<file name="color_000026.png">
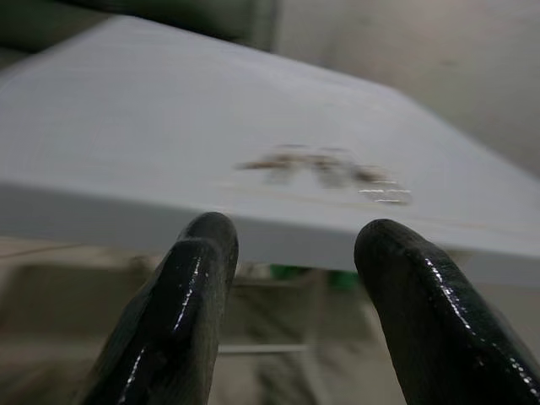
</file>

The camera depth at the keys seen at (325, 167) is 34.2 cm.
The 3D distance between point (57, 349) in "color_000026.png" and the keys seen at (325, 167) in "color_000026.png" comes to 86.7 cm.
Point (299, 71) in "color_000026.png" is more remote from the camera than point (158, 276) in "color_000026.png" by 75.4 cm.
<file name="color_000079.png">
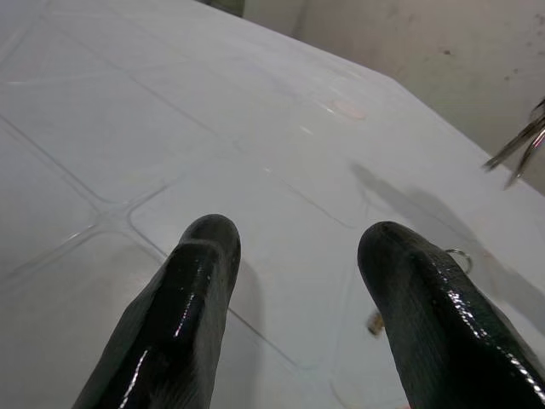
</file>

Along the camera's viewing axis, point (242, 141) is 26.3 cm out.
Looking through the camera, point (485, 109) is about 86.7 cm away.
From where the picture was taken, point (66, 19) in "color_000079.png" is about 32.5 cm away.
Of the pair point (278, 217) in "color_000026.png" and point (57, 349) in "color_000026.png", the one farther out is point (57, 349) in "color_000026.png".
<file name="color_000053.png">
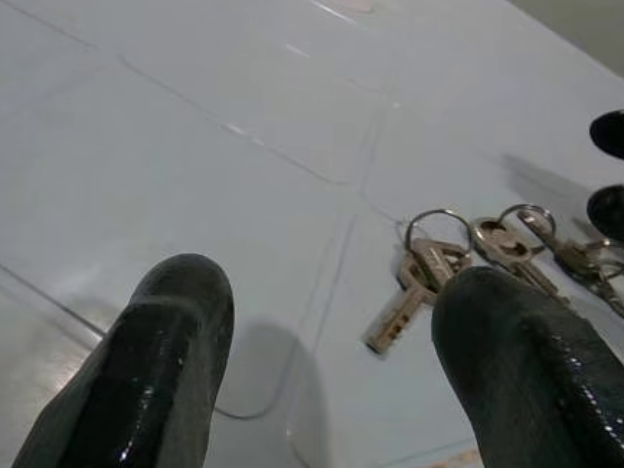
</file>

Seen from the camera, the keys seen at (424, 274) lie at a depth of 18.7 cm.
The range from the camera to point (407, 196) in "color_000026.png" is 34.0 cm.
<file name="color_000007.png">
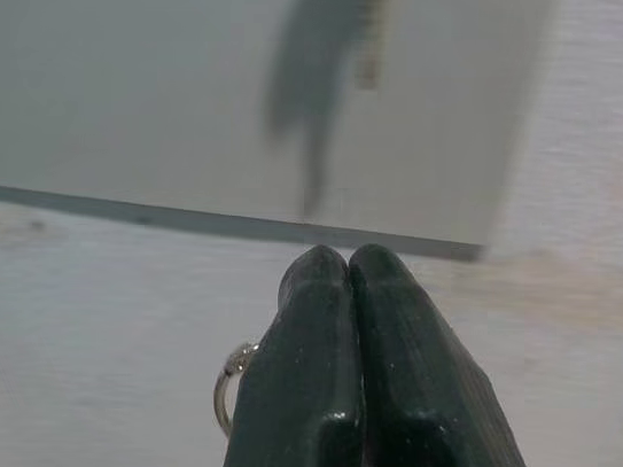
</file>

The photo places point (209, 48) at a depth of 17.5 cm.
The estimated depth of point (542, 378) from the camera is 21.6 cm.
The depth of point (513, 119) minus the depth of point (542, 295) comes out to -2.8 cm.
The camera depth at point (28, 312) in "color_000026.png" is 86.9 cm.
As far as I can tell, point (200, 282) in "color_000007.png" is 22.1 cm from the camera.
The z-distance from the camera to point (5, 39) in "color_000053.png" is 21.3 cm.
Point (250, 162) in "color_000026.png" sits 30.8 cm from the camera.
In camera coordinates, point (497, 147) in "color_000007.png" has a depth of 17.7 cm.
